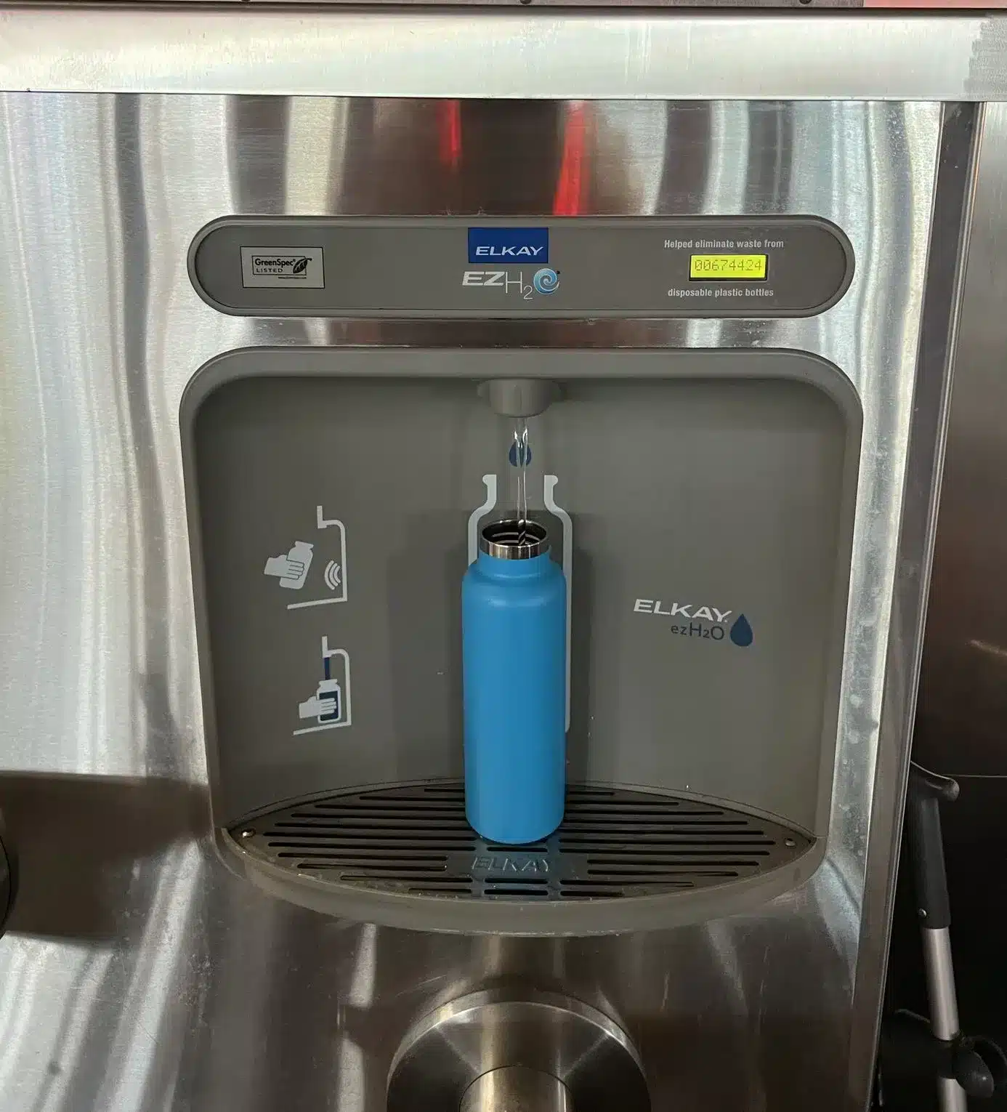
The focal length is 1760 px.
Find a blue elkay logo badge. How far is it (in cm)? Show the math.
Position in the image: (509, 245)
Edges: (469, 245), (548, 245)
Span in pixels = 548 - 469 = 79 px
Actual span ≈ 5.1 cm
Distance from the camera = focal length · actual span / span in pixels = 1760 · 5.1 / 79 = 113.6 cm
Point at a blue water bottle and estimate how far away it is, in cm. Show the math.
Position in the image: (515, 685)
Edges: (513, 520), (515, 843)
Span in pixels = √((515 - 513)² + (843 - 520)²) = 323 px
Actual span ≈ 23.2 cm
Distance from the camera = focal length · actual span / span in pixels = 1760 · 23.2 / 323 = 126.4 cm
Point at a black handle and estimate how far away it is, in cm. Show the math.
Position in the image: (928, 844)
Edges: (921, 766), (933, 929)
Span in pixels = √((933 - 921)² + (929 - 766)²) = 163 px
Actual span ≈ 13.1 cm
Distance from the camera = focal length · actual span / span in pixels = 1760 · 13.1 / 163 = 141.4 cm
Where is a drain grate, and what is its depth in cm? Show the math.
Position in the image: (538, 870)
Edges: (231, 834), (805, 847)
Span in pixels = √((805 - 231)² + (847 - 834)²) = 574 px
Actual span ≈ 42.0 cm
Distance from the camera = focal length · actual span / span in pixels = 1760 · 42.0 / 574 = 128.8 cm
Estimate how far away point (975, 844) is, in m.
1.55
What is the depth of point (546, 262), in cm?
114.4
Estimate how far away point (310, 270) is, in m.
1.15
